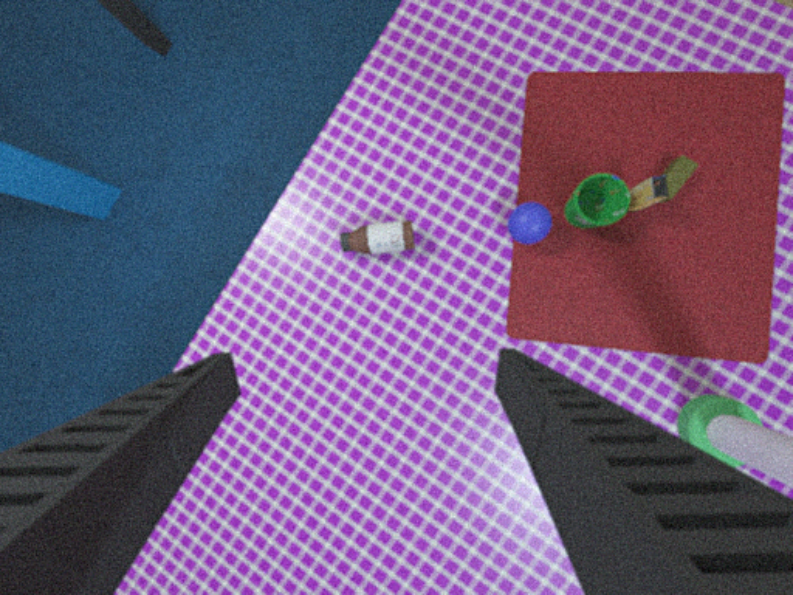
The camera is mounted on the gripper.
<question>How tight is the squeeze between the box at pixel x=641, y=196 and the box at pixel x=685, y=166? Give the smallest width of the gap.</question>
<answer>0.02 m</answer>
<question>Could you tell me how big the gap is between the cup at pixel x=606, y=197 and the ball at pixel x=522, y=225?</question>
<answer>0.03 m</answer>
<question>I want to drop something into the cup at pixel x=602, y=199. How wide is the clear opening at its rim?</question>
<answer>0.06 m</answer>
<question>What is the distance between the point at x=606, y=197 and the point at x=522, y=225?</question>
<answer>0.14 m</answer>
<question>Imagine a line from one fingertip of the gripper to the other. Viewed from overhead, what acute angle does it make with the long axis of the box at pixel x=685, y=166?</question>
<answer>52°</answer>
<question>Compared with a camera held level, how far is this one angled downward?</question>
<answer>83°</answer>
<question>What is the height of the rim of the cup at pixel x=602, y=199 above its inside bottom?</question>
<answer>0.04 m</answer>
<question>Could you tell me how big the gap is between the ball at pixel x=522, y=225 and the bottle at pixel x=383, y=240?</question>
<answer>0.13 m</answer>
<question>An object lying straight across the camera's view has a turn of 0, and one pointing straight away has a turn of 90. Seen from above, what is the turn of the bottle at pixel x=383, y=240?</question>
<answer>5°</answer>
